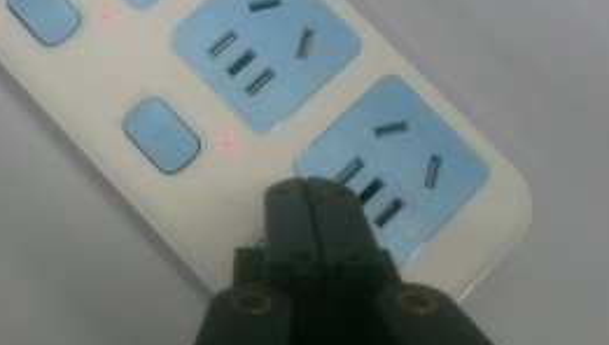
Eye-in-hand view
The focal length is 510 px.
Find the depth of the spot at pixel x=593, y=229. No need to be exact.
0.16 meters or so.
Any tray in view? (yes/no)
No
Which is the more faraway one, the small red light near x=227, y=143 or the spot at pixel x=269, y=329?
The small red light near x=227, y=143 is more distant.
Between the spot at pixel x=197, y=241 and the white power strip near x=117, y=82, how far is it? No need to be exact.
~0.04 meters
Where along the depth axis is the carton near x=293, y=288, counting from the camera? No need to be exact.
There isn't a carton in this view.
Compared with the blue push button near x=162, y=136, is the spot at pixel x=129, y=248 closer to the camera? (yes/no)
No
